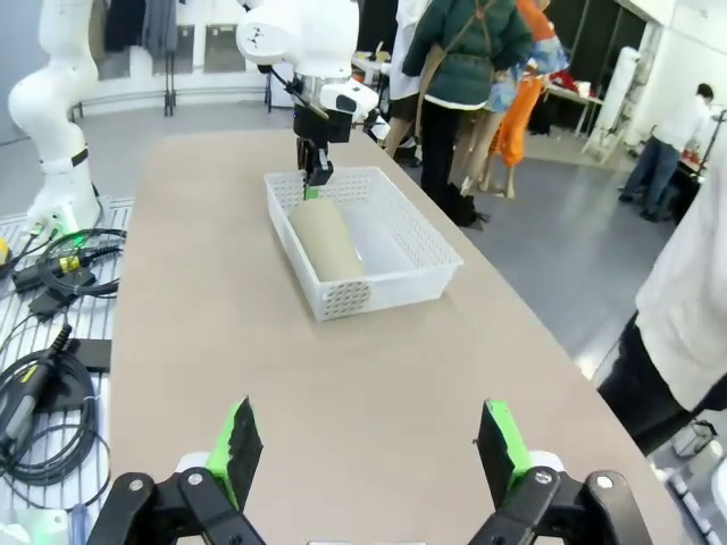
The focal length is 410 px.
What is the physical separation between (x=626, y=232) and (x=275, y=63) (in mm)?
3446

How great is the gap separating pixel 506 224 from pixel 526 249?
28.1 centimetres

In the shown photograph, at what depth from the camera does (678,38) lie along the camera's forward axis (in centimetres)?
382.4

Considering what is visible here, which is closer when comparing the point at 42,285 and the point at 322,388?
the point at 322,388

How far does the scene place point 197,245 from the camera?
0.606 metres

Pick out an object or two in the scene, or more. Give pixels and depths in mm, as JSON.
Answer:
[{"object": "basket", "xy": [341, 298], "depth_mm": 505}]

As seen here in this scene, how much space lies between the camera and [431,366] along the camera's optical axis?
19.67 inches

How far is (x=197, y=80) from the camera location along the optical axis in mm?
3458

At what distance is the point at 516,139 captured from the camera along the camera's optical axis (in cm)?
270.1

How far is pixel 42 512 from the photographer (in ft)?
1.171

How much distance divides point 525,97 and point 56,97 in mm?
2712

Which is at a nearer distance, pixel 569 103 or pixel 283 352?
pixel 283 352

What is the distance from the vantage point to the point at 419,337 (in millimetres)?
532

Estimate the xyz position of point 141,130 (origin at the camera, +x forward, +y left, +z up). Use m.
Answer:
(2.996, 1.934, 1.368)

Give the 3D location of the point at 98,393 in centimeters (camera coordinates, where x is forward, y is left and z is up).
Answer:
(52.0, 40.7, -15.9)

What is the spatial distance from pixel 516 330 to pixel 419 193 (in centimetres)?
40.0

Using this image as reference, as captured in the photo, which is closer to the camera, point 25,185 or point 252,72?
point 25,185

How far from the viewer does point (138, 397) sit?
390mm
